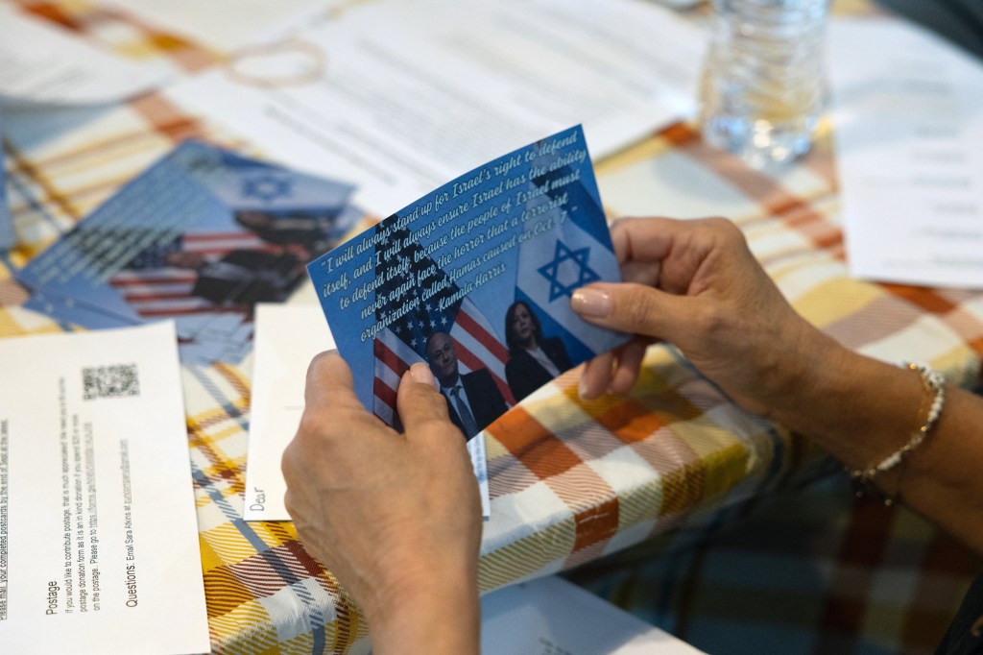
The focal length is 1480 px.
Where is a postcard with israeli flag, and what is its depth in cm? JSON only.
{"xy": [476, 282], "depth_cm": 67.1}
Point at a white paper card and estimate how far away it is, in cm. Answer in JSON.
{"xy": [286, 402], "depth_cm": 71.7}
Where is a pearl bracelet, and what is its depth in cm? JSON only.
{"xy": [918, 435], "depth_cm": 74.2}
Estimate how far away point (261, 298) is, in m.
0.778
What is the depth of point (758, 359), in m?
0.714
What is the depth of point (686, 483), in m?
0.712
